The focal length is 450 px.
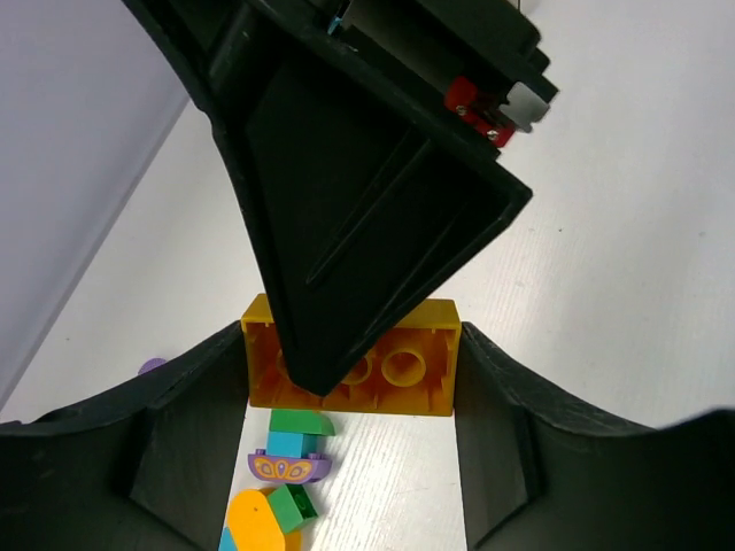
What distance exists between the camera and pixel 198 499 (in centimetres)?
10.0

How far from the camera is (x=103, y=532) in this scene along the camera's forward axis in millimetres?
68

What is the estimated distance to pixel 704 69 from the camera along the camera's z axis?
1.357ft

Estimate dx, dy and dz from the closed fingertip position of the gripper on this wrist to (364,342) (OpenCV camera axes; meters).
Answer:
(0.006, -0.001, -0.032)

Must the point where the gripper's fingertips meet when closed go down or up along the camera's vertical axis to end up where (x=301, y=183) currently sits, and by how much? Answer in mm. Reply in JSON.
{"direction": "up", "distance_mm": 39}

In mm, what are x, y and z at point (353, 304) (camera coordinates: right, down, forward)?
(-3, 6, 115)

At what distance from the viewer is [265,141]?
9.7 cm

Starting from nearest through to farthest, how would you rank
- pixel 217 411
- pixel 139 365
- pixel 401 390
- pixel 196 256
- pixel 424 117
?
1. pixel 424 117
2. pixel 217 411
3. pixel 401 390
4. pixel 139 365
5. pixel 196 256

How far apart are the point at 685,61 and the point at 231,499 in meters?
0.58

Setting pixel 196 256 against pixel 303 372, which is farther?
pixel 196 256

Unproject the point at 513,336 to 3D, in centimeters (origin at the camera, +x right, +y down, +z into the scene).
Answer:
(12.6, 4.5, 37.3)

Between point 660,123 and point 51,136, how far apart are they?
24.90 inches

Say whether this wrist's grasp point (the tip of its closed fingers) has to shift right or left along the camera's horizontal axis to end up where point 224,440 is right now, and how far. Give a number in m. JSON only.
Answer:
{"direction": "left", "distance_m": 0.031}

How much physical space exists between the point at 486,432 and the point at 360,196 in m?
0.06

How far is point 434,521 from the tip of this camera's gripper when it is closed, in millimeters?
259

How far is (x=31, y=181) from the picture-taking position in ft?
1.63

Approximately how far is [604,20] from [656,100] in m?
0.12

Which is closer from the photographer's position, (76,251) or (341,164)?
(341,164)

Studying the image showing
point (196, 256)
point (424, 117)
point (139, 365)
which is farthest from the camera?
point (196, 256)

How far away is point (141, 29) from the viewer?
1.832 feet

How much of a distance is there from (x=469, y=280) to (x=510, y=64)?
32.7 centimetres

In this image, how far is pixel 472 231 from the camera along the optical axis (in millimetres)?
100

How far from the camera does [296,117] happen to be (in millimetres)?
94

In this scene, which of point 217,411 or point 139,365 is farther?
point 139,365

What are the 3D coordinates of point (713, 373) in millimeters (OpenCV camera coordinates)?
(256, 66, 324)

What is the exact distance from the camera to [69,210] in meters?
0.54

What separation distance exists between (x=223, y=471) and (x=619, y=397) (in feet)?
1.05
